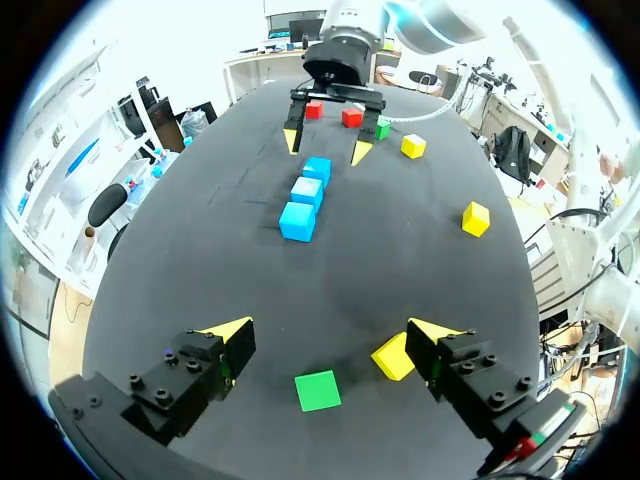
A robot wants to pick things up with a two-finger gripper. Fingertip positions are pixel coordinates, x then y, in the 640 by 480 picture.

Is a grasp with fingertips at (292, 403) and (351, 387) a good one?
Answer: Yes

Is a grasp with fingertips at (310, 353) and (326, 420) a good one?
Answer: Yes

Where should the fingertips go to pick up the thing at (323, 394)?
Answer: [[289, 392], [348, 381]]

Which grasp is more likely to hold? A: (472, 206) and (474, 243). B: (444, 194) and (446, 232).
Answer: A

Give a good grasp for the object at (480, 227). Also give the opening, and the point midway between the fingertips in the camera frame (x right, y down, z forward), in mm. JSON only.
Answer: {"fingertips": [[468, 203], [472, 242]], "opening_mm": 73, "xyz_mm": [195, -32, 243]}

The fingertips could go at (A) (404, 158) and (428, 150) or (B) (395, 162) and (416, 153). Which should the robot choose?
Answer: A

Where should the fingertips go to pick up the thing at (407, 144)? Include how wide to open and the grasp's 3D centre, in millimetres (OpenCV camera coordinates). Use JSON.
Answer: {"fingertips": [[392, 147], [431, 155]], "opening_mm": 74, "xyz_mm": [145, -164, 323]}

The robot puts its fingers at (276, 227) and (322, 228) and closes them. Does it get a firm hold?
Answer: Yes

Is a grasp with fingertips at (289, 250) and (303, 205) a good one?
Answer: No

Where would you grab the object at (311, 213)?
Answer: [[277, 223], [322, 230]]

